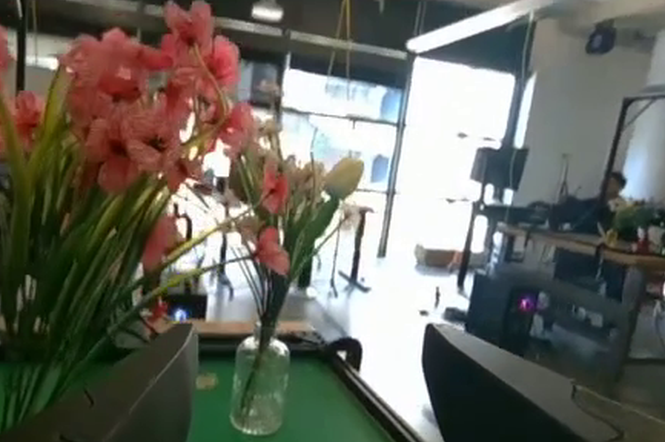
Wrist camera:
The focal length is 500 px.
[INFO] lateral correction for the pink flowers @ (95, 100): left
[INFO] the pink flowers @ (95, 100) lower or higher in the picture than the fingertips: higher
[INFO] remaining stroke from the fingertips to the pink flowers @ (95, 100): 5 in
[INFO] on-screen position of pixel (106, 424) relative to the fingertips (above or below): below
